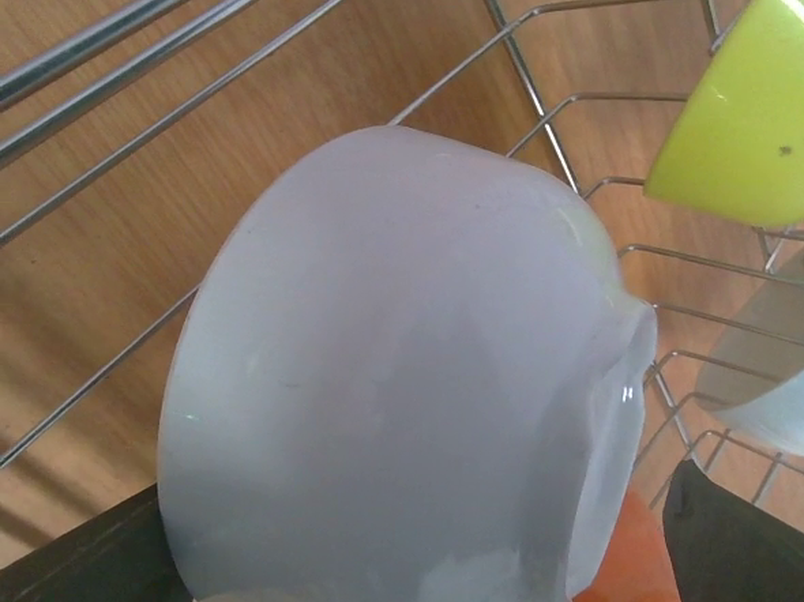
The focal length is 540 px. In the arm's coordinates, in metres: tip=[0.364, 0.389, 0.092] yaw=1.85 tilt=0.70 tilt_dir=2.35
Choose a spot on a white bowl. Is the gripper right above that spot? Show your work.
White bowl: at (401, 422)
Going straight down, the gripper lands at: (435, 507)
Offset right in the image ≈ -0.017 m
Offset up in the image ≈ 0.024 m
Image right, in the arm's axes = (cos(yaw), sin(yaw)) = (cos(1.85), sin(1.85)) = (-0.276, 0.961)
Image up, in the arm's axes = (-sin(yaw), cos(yaw)) = (-0.961, -0.276)
Move = offset right × image right + offset up × image up = -0.017 × (-0.276, 0.961) + 0.024 × (-0.961, -0.276) = (-0.018, -0.023) m
New position = tip + move = (0.364, 0.389) + (-0.018, -0.023) = (0.346, 0.366) m
Length of the move = √((-0.018)² + (-0.023)²) = 0.029 m
Lined up (within 0.02 m)? 0.029 ≥ 0.02, so no
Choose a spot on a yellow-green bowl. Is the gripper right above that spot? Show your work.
Yellow-green bowl: at (767, 145)
Going straight down, the gripper lands at: (435, 507)
Offset right in the image ≈ 0.104 m
Offset up in the image ≈ 0.072 m
Image right, in the arm's axes = (cos(yaw), sin(yaw)) = (cos(1.85), sin(1.85)) = (-0.276, 0.961)
Image up, in the arm's axes = (-sin(yaw), cos(yaw)) = (-0.961, -0.276)
Move = offset right × image right + offset up × image up = 0.104 × (-0.276, 0.961) + 0.072 × (-0.961, -0.276) = (-0.098, 0.080) m
New position = tip + move = (0.364, 0.389) + (-0.098, 0.080) = (0.266, 0.469) m
Length of the move = √((-0.098)² + 0.080²) = 0.127 m
Lined up (within 0.02 m)? 0.127 ≥ 0.02, so no
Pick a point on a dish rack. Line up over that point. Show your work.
Dish rack: at (158, 52)
Going straight down, the gripper lands at: (435, 507)
Offset right in the image ≈ -0.028 m
Offset up in the image ≈ 0.092 m
Image right, in the arm's axes = (cos(yaw), sin(yaw)) = (cos(1.85), sin(1.85)) = (-0.276, 0.961)
Image up, in the arm's axes = (-sin(yaw), cos(yaw)) = (-0.961, -0.276)
Move = offset right × image right + offset up × image up = -0.028 × (-0.276, 0.961) + 0.092 × (-0.961, -0.276) = (-0.081, -0.052) m
New position = tip + move = (0.364, 0.389) + (-0.081, -0.052) = (0.283, 0.337) m
Length of the move = √((-0.081)² + (-0.052)²) = 0.096 m
Lined up before the move (within 0.02 m)? 0.096 ≥ 0.02, so no
